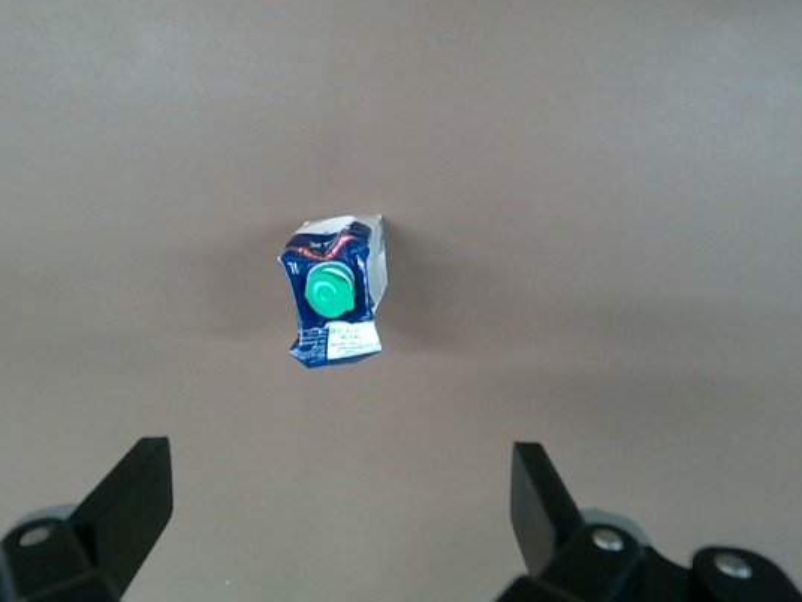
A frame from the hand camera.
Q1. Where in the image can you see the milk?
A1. (334,289)

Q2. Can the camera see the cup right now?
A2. No.

